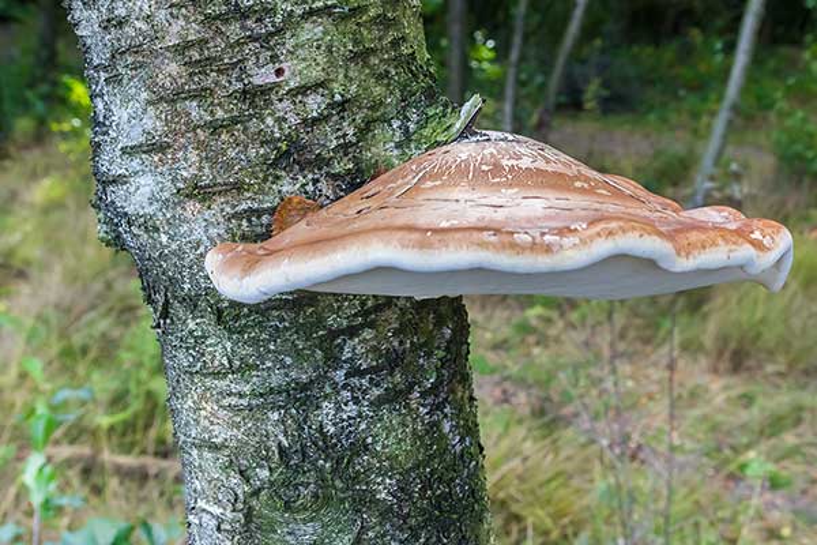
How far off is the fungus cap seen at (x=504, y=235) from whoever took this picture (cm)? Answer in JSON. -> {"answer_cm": 43.2}
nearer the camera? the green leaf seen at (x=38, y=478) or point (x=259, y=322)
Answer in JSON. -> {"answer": "point (x=259, y=322)"}
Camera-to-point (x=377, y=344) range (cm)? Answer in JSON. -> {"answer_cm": 57.4}
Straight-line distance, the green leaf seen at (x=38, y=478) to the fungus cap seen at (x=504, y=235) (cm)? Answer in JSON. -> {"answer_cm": 66.6}
